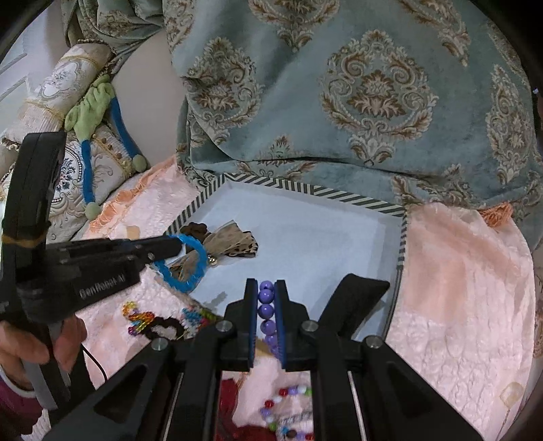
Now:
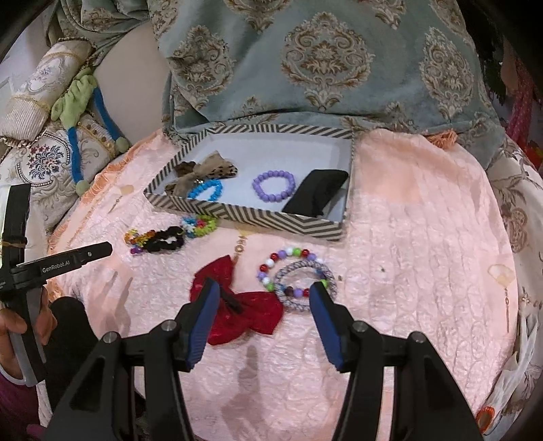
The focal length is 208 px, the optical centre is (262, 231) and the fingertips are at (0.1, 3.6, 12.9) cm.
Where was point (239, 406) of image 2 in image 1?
out of view
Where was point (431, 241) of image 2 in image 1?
[458, 377]
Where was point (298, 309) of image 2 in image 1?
out of view
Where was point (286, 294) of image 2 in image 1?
[287, 436]
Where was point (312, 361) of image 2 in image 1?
out of view
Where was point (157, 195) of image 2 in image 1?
[159, 275]
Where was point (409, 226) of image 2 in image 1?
[442, 359]
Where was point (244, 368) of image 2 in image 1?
out of view
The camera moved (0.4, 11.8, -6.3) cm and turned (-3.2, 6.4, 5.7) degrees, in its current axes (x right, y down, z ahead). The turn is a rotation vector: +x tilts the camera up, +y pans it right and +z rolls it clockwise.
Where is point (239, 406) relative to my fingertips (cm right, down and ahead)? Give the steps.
In image 1: out of view, so can't triangulate
Estimated depth ≈ 13.2 cm
Right of the camera ≈ -2.0 cm
Down from the camera ≈ 15.2 cm
From the fingertips = (right, down, depth) − fingertips = (-2.0, 15.2, 13.2) − (0.1, 3.6, 12.9) = (-2.1, 11.6, 0.3) cm
Would closing now pinch that exact spot? no
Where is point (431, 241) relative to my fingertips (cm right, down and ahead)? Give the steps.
In image 1: (458, 377)
Lens distortion: too large to triangulate
Estimated depth ≈ 19.7 cm
Right of the camera ≈ 21.2 cm
Down from the camera ≈ 1.2 cm
From the fingertips = (right, down, depth) − fingertips = (21.2, 1.2, 19.7) − (0.1, 3.6, 12.9) = (21.1, -2.4, 6.8) cm
Would closing now pinch that exact spot? no
